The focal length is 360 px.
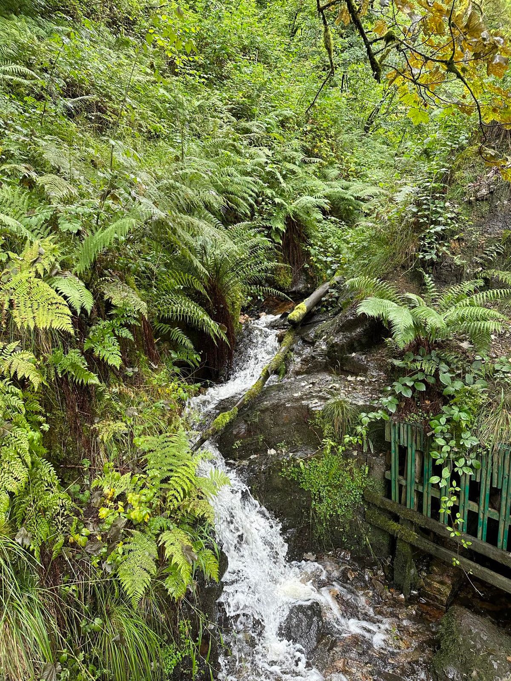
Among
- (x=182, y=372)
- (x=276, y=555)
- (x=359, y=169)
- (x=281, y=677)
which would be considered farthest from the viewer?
(x=359, y=169)

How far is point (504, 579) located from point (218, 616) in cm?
245

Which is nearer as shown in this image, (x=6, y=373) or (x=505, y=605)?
(x=6, y=373)

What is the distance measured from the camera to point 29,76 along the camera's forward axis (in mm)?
4996

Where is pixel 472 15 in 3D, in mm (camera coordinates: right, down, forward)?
(920, -1379, 1539)

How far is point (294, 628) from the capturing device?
336 centimetres

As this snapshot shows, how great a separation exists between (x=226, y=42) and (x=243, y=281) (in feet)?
26.0

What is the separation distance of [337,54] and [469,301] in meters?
12.9

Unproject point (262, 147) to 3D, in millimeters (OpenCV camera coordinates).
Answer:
(137, -4001, 7535)

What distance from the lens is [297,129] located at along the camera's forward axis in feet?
30.0

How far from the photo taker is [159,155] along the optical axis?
17.9 feet

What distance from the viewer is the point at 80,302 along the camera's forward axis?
8.82ft

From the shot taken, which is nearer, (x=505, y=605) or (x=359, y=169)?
(x=505, y=605)

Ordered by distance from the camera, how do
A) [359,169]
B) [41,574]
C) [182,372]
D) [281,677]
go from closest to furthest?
1. [41,574]
2. [281,677]
3. [182,372]
4. [359,169]

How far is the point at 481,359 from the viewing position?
11.6ft

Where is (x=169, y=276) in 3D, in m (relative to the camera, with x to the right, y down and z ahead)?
(-1.02, -0.76, 4.29)

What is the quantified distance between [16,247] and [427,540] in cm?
456

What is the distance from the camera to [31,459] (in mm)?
2484

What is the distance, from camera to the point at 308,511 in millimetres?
3941

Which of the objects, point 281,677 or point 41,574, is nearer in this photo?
point 41,574

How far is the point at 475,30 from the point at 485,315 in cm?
239

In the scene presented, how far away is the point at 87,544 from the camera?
2590 mm

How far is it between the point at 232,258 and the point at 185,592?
145 inches
